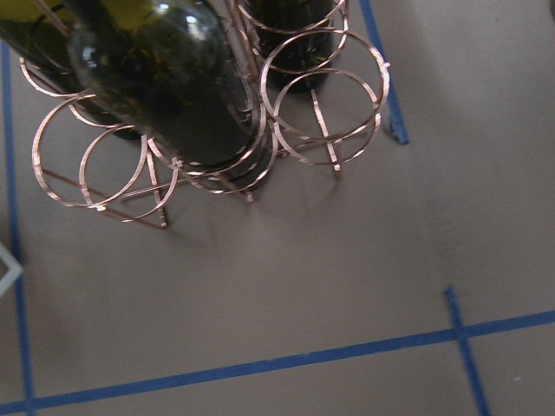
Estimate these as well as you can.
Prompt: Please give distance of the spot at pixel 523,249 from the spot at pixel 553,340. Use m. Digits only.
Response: 0.078

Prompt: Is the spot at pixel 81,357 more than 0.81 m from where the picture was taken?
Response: no

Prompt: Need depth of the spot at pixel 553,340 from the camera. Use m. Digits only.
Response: 0.335

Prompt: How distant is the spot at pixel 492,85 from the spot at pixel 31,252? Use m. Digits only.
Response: 0.478

